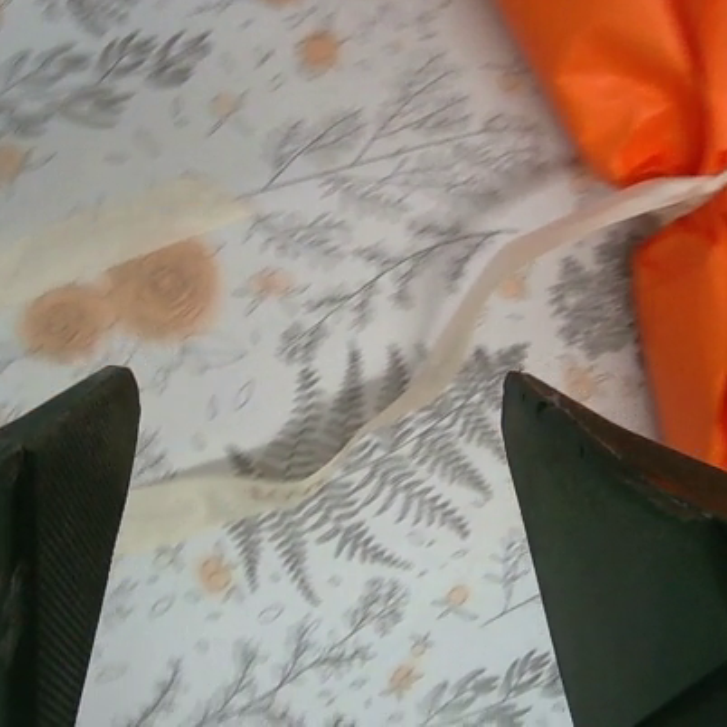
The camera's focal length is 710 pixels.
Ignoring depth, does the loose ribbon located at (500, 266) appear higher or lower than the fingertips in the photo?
higher
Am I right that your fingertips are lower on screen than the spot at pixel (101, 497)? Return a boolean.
false
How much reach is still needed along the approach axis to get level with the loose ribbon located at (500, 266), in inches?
5.4 inches
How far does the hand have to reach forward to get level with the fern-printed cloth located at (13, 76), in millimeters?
165 millimeters
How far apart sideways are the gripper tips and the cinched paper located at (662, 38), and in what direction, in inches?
right by 5.1 inches
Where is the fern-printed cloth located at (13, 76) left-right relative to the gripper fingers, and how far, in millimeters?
left by 123 millimeters
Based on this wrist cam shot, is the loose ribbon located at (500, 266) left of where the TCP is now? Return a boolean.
false
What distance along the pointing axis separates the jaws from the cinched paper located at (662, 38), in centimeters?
16.4 centimeters
